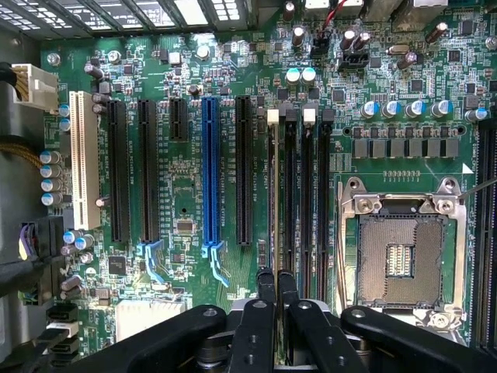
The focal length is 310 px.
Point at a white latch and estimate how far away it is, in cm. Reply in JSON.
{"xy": [272, 116], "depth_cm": 17.1}
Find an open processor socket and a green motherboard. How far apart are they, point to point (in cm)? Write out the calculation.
Open processor socket: pixel (404, 260), depth ≈ 18.7 cm
Green motherboard: pixel (187, 187), depth ≈ 19.7 cm
Gap in the image plane ≈ 14.2 cm
Depth gap = 19.7 - 18.7 = 1.0 cm
Straight-line distance = √(gap in the image plane² + depth gap²) = √(14.2² + 1.0²) = 14.2 cm
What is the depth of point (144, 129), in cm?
18.9
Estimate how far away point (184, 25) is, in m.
0.183
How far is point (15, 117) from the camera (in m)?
0.190
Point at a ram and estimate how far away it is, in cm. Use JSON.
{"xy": [273, 202], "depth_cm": 18.9}
